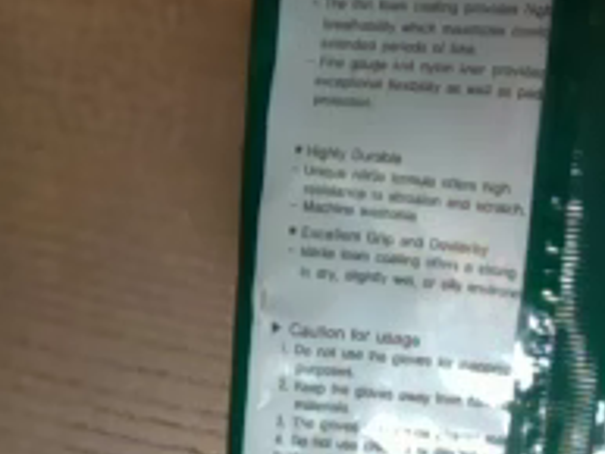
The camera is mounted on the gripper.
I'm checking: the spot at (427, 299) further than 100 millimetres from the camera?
Yes.
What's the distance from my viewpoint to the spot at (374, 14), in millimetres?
It's 190 millimetres away.
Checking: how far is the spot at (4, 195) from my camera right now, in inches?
It's about 8.3 inches away.
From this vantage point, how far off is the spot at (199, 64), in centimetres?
The spot at (199, 64) sits about 20.5 centimetres away.
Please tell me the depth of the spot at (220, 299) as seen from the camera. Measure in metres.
I'd estimate 0.206 metres.
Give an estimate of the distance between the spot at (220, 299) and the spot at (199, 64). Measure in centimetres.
Roughly 4.6 centimetres in a straight line.
